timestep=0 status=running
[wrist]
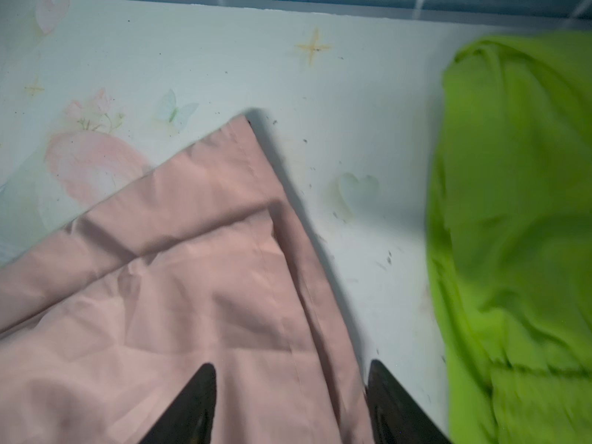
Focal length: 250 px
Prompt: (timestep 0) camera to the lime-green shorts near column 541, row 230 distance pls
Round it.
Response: 16 cm

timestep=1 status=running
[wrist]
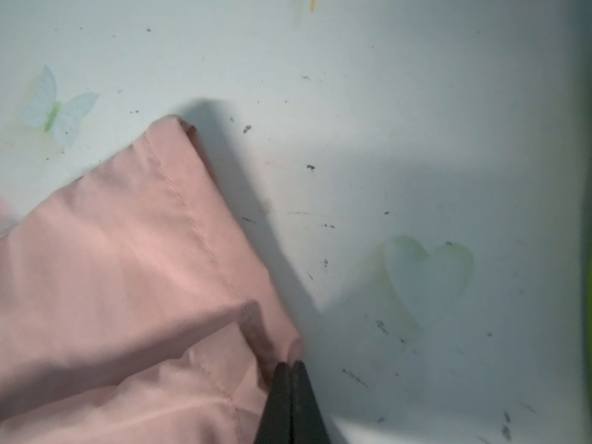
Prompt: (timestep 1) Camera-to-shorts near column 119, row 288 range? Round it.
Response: 10 cm

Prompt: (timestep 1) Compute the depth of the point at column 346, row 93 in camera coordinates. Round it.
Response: 11 cm

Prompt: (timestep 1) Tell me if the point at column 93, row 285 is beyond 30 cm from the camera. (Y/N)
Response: N

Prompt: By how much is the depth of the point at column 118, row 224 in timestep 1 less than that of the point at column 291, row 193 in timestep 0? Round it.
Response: 12 cm

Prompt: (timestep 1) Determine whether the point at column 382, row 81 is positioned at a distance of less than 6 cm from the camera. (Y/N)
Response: N

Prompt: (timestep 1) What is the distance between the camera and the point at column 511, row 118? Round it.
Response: 10 cm

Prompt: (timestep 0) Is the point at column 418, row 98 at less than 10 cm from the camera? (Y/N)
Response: N

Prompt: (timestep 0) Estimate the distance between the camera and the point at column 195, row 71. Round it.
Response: 26 cm

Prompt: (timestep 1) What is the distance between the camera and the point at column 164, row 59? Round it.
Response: 12 cm

